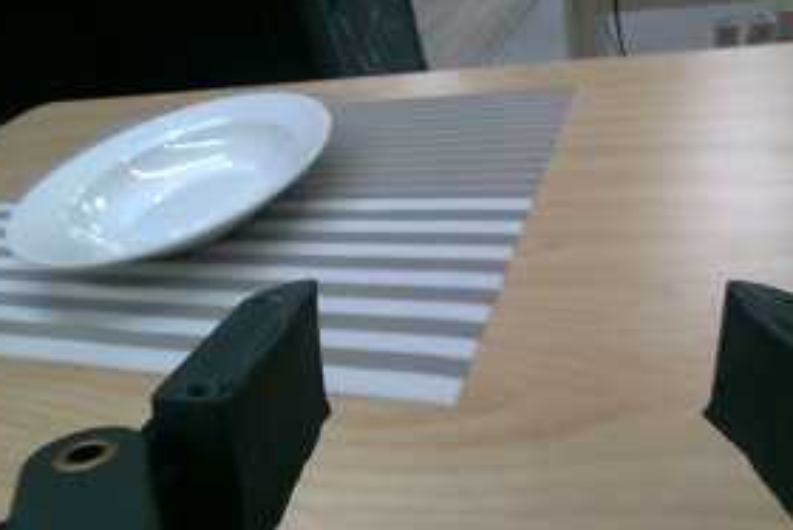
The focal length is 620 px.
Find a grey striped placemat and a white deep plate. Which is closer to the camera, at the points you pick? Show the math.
Grey striped placemat: at (366, 242), depth ≈ 35.2 cm
White deep plate: at (174, 174), depth ≈ 45.3 cm
Compare the depths: 35.2 < 45.3
Closer to the camera: grey striped placemat
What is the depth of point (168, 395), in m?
0.065
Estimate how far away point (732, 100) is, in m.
0.396
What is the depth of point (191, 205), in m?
0.425
